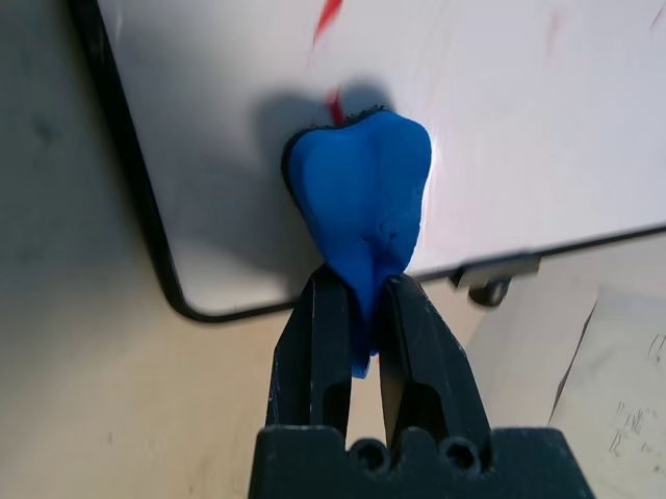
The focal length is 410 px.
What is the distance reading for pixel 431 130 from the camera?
0.107 m

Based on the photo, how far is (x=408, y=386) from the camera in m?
0.080

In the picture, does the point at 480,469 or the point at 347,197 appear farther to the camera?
the point at 347,197

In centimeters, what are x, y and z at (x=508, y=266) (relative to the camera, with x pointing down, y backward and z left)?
(0.6, -13.7, -6.1)

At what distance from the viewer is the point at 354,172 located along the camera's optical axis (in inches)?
3.83

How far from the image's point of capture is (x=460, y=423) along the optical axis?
0.234 feet

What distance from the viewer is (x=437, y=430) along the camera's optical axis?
0.243ft

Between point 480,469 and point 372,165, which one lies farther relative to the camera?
point 372,165

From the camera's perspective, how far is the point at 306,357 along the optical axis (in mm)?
83

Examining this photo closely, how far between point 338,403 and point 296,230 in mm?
47

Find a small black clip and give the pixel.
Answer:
[489,280]

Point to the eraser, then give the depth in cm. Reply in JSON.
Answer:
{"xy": [362, 204], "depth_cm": 10.1}

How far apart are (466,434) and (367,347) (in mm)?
44

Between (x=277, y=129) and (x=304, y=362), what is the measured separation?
5.3 cm

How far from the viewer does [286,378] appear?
0.079 m

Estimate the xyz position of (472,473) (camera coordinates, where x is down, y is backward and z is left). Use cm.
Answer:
(3.3, -6.0, -2.2)

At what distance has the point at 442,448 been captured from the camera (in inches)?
2.49

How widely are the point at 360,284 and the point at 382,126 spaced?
40mm
